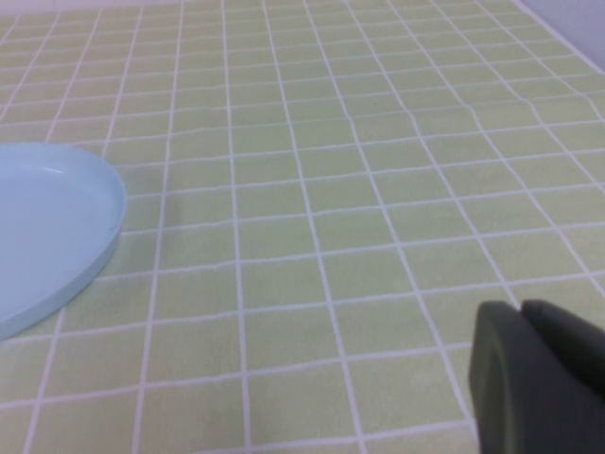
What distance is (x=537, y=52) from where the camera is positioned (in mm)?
560

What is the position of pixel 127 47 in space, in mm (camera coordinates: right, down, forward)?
(-178, -196, 592)

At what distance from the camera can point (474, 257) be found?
0.342m

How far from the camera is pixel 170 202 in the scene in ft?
1.280

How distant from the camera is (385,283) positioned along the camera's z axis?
0.328 metres

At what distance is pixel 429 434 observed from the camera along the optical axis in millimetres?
256

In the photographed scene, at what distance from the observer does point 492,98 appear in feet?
1.610

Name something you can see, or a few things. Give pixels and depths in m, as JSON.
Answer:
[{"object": "blue plate", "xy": [47, 236], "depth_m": 0.363}]

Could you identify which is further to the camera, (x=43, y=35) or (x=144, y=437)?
(x=43, y=35)

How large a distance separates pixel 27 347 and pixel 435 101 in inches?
14.29

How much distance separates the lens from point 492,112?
1.554ft

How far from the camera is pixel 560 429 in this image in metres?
0.064

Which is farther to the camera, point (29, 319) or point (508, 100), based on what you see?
point (508, 100)

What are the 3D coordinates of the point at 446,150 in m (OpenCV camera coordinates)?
(0.109, -0.066, 0.432)

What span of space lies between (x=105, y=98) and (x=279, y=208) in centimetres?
22.5

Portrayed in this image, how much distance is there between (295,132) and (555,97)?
22.5cm

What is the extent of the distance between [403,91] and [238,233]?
0.230 m

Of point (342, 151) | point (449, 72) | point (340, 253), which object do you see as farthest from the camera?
point (449, 72)
